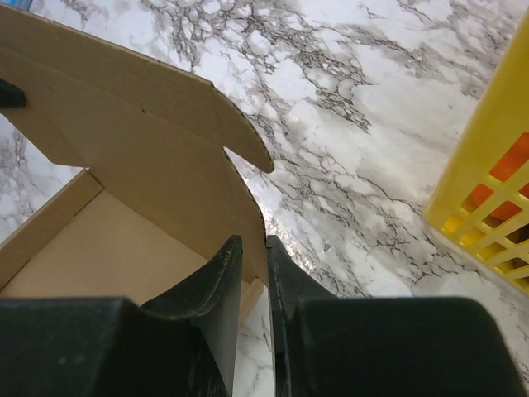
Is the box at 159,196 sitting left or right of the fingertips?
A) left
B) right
A
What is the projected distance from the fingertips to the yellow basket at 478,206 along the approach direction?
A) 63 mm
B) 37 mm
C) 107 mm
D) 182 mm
B
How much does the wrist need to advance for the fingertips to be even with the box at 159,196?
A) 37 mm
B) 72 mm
B
